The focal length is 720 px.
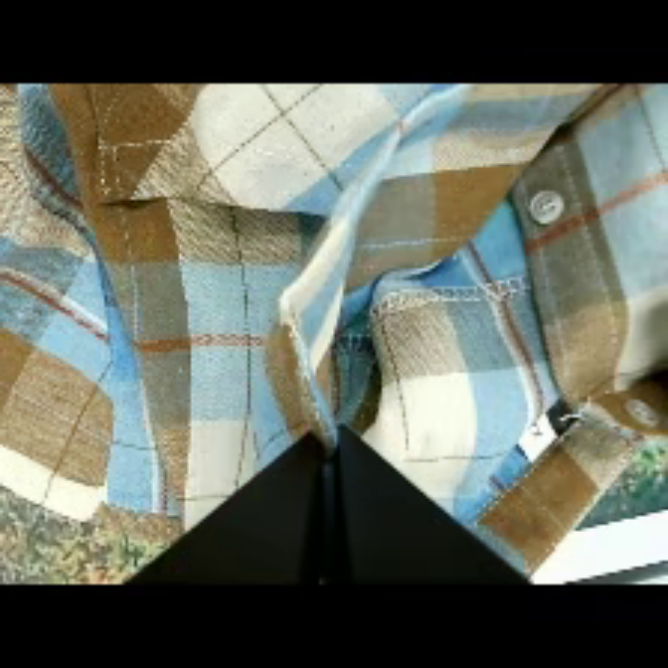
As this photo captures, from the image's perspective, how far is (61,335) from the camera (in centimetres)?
29.1

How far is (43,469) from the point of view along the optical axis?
0.302m

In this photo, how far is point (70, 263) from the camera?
28.5cm

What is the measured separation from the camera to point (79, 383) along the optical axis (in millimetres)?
294

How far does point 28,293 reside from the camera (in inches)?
11.31

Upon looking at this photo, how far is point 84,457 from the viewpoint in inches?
11.82

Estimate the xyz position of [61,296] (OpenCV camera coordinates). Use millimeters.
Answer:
(-101, -20, 288)

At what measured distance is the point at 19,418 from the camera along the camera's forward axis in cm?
29.8

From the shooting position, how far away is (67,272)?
0.286 m

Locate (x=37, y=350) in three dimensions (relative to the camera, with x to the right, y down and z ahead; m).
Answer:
(-0.112, 0.002, 0.293)

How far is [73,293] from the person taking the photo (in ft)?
0.944

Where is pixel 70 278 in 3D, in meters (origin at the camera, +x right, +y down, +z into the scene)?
(-0.097, -0.027, 0.286)
